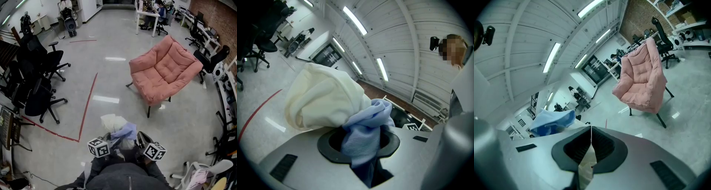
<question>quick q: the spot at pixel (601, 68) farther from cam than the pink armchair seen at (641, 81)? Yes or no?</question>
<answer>Yes.</answer>
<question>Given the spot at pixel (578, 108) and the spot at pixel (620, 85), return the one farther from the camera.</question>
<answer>The spot at pixel (578, 108).</answer>
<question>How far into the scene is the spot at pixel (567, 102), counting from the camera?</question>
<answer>16.1 ft.</answer>
